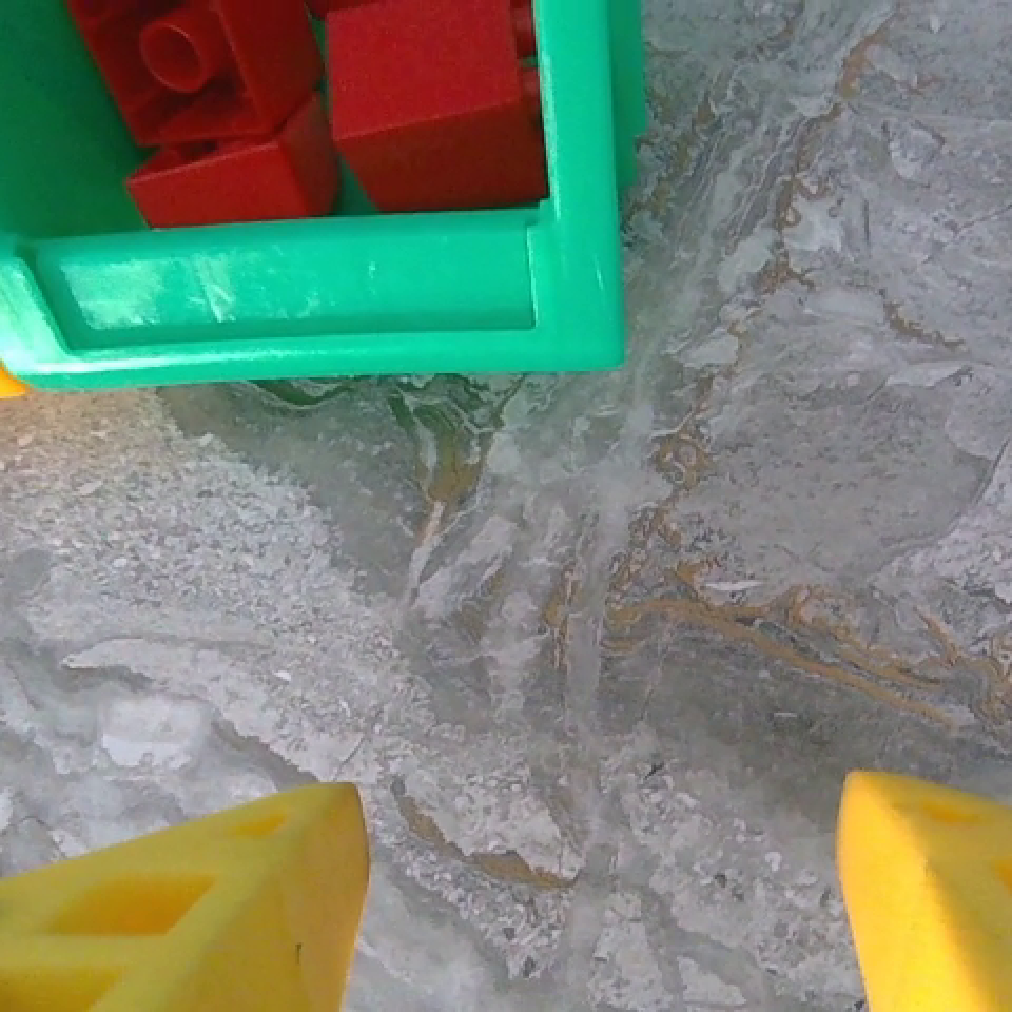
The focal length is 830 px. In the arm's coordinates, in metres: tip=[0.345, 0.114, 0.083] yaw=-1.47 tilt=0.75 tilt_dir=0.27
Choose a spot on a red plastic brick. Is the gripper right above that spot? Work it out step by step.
Red plastic brick: pixel (195, 68)
Spot straight below the gripper: (654, 794)
Error right in the picture ~ -0.090 m
Error up in the picture ~ 0.149 m
Picture right, in the arm's axes = (cos(yaw), sin(yaw)) = (cos(-1.47), sin(-1.47)) = (0.101, -0.995)
Picture up, in the arm's axes = (-sin(yaw), cos(yaw)) = (0.995, 0.101)
Move = error right * picture right + error up * picture up = -0.090 * (0.101, -0.995) + 0.149 * (0.995, 0.101) = (0.139, 0.105) m
New position = tip + move = (0.345, 0.114) + (0.139, 0.105) = (0.484, 0.219) m
Length of the move = sqrt(0.139**2 + 0.105**2) = 0.174 m
Lined up (within 0.02 m)? 0.174 >= 0.02, so no
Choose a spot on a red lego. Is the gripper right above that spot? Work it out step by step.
Red lego: pixel (433, 79)
Spot straight below the gripper: (654, 794)
Error right in the picture ~ -0.035 m
Error up in the picture ~ 0.133 m
Picture right, in the arm's axes = (cos(yaw), sin(yaw)) = (cos(-1.47), sin(-1.47)) = (0.101, -0.995)
Picture up, in the arm's axes = (-sin(yaw), cos(yaw)) = (0.995, 0.101)
Move = error right * picture right + error up * picture up = -0.035 * (0.101, -0.995) + 0.133 * (0.995, 0.101) = (0.129, 0.048) m
New position = tip + move = (0.345, 0.114) + (0.129, 0.048) = (0.474, 0.162) m
Length of the move = sqrt(0.129**2 + 0.048**2) = 0.138 m
Lined up (within 0.02 m)? 0.138 >= 0.02, so no
